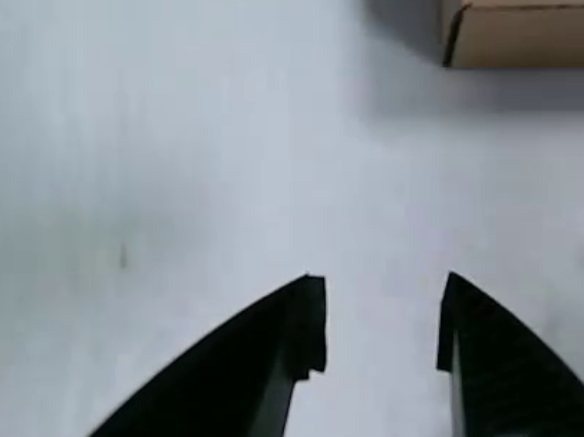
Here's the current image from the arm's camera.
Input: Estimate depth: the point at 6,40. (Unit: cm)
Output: Roughly 27.3 cm.
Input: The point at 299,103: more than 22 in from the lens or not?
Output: no
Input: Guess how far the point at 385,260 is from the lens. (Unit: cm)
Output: Around 23.5 cm.
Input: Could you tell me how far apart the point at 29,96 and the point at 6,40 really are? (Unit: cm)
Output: Around 2.7 cm.
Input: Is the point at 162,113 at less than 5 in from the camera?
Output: no
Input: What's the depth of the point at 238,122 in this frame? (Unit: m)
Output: 0.253 m.
